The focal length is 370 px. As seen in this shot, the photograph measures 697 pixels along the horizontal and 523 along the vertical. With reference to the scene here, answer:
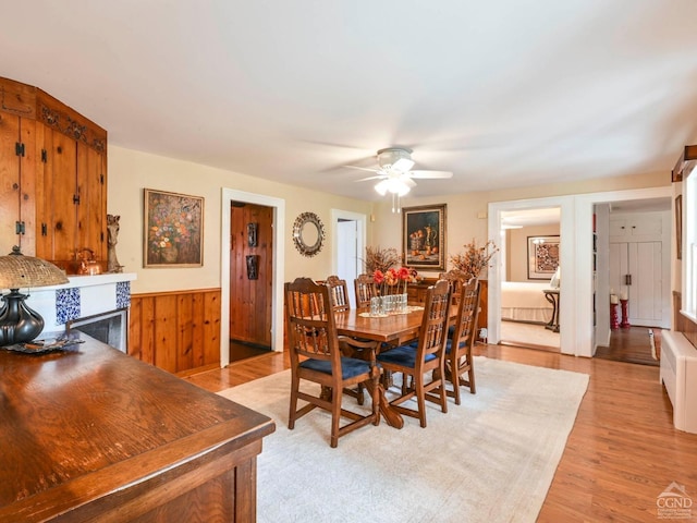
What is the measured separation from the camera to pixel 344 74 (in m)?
2.09

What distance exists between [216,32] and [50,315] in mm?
1929

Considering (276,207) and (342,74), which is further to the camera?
(276,207)

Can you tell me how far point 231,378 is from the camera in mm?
3852

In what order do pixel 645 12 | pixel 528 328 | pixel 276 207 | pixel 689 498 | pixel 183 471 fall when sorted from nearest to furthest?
pixel 183 471
pixel 645 12
pixel 689 498
pixel 276 207
pixel 528 328

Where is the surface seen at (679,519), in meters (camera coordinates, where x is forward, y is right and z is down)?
(1.75, 1.56, 1.22)

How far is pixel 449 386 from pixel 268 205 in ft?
10.1

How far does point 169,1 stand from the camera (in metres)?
1.51

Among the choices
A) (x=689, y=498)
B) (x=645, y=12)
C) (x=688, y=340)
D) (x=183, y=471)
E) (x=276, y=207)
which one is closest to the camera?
(x=183, y=471)

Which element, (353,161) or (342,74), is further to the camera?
(353,161)

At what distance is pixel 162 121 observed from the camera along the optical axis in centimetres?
279

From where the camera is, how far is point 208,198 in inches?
164

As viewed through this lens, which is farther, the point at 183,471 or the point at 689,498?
the point at 689,498

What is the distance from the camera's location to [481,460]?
225 cm

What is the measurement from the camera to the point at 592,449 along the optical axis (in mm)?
2387

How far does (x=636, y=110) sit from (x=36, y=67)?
3.73 meters

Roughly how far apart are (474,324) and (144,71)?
308 centimetres

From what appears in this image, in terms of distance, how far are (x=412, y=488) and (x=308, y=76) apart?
91.9 inches

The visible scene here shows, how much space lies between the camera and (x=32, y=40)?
1786 mm

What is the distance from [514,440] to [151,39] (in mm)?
3143

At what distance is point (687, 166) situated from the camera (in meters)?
3.02

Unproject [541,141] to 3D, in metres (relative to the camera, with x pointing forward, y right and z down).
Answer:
(3.20, 1.67, -1.04)

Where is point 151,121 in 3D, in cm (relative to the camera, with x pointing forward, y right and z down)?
(279, -148, -106)
